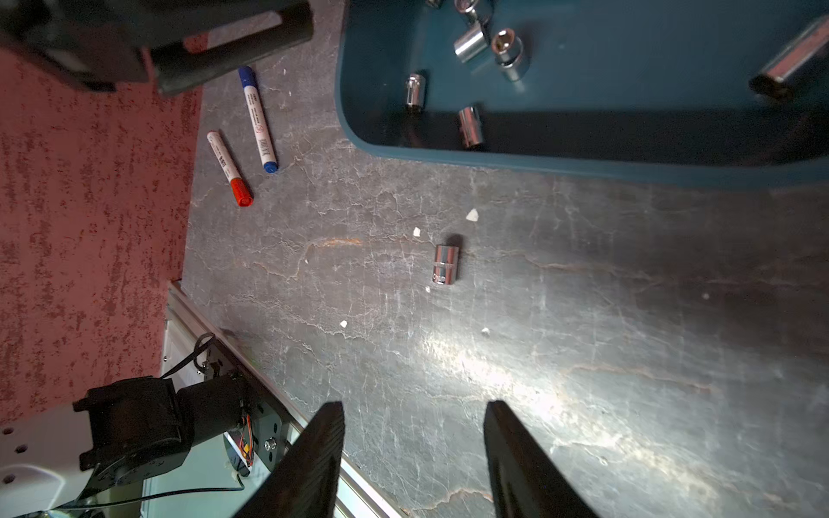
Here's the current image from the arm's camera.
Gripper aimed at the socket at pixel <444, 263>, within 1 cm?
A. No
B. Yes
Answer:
A
